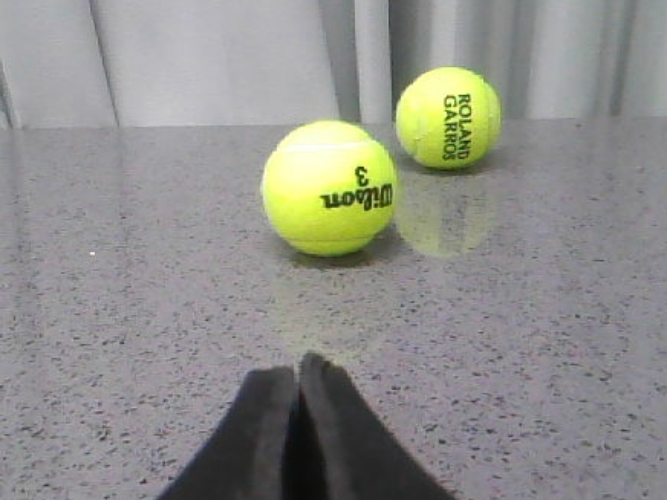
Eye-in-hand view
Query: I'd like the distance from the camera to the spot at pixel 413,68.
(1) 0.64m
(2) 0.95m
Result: (1)
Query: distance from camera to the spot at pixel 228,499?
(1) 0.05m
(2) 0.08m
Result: (2)
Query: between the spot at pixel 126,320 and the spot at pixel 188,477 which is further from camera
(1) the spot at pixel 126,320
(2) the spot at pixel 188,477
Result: (1)
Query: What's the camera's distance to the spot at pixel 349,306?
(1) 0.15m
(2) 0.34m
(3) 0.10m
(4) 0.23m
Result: (2)
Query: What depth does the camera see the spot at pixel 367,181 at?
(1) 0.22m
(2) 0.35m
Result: (2)
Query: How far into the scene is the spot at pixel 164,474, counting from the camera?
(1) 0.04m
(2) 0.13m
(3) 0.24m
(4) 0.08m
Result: (3)
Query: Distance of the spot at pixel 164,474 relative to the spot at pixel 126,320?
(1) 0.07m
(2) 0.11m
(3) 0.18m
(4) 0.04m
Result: (2)
